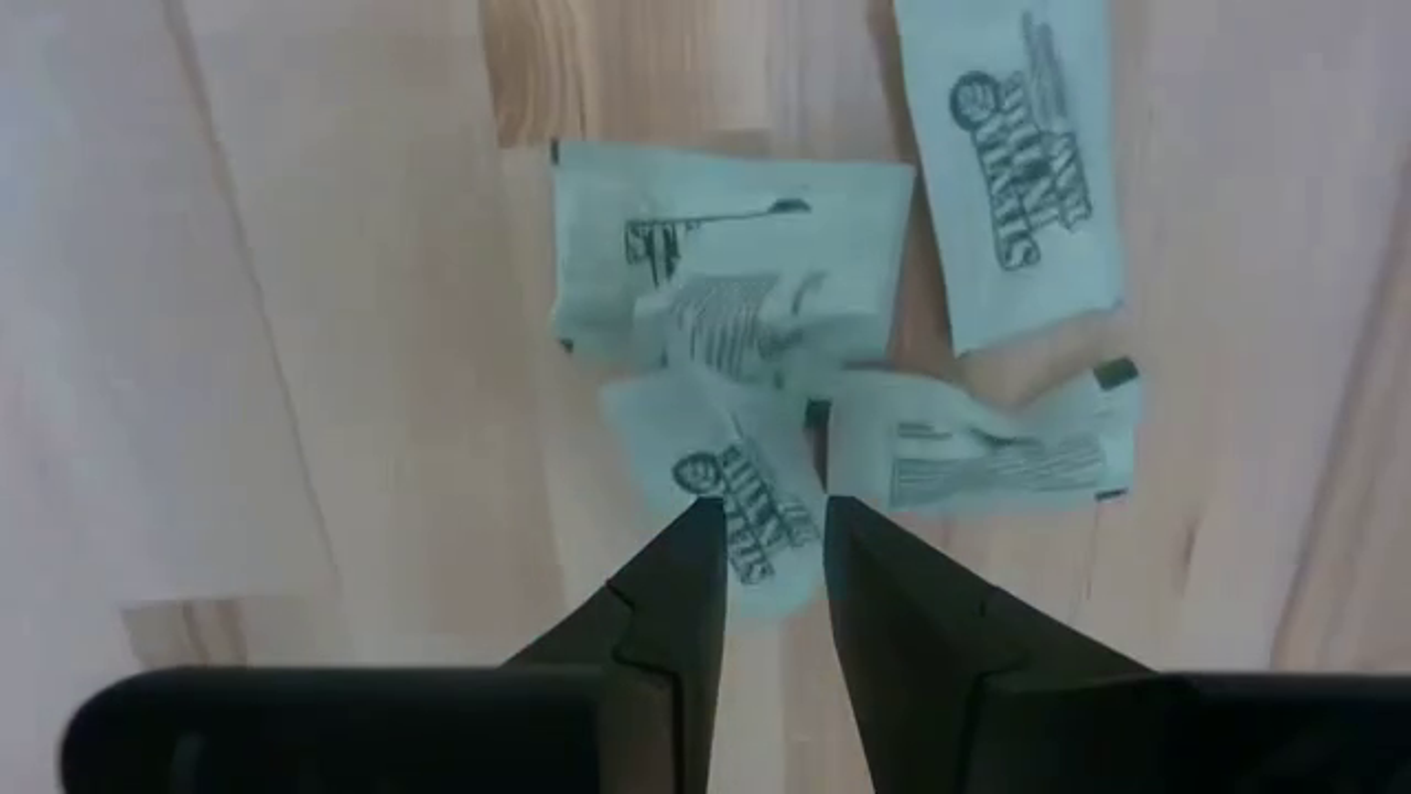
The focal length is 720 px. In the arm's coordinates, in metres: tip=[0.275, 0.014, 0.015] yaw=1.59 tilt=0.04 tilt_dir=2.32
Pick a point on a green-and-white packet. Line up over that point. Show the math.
Green-and-white packet: pixel (713, 440)
Spot straight below the gripper: (762, 466)
Offset right in the picture ≈ -0.009 m
Offset up in the picture ≈ 0.005 m
Picture right, in the arm's axes = (cos(yaw), sin(yaw)) = (cos(1.59), sin(1.59)) = (-0.019, 1.000)
Picture up, in the arm's axes = (-sin(yaw), cos(yaw)) = (-1.000, -0.019)
Move = offset right × picture right + offset up × picture up = -0.009 × (-0.019, 1.000) + 0.005 × (-1.000, -0.019) = (-0.005, -0.009) m
Goal = tip + move = (0.275, 0.014) + (-0.005, -0.009) = (0.270, 0.005) m
Distance to move = √((-0.005)² + (-0.009)²) = 0.010 m
Lined up already (within 0.02 m)? 0.010 < 0.02, so yes
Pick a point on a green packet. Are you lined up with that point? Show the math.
Green packet: pixel (1006, 58)
Spot straight below the gripper: (762, 466)
Offset right in the picture ≈ 0.038 m
Offset up in the picture ≈ 0.067 m
Picture right, in the arm's axes = (cos(yaw), sin(yaw)) = (cos(1.59), sin(1.59)) = (-0.019, 1.000)
Picture up, in the arm's axes = (-sin(yaw), cos(yaw)) = (-1.000, -0.019)
Move = offset right × picture right + offset up × picture up = 0.038 × (-0.019, 1.000) + 0.067 × (-1.000, -0.019) = (-0.068, 0.037) m
Goal = tip + move = (0.275, 0.014) + (-0.068, 0.037) = (0.207, 0.051) m
Distance to move = √((-0.068)² + 0.037²) = 0.077 m
Lined up (within 0.02 m)? 0.077 ≥ 0.02, so no
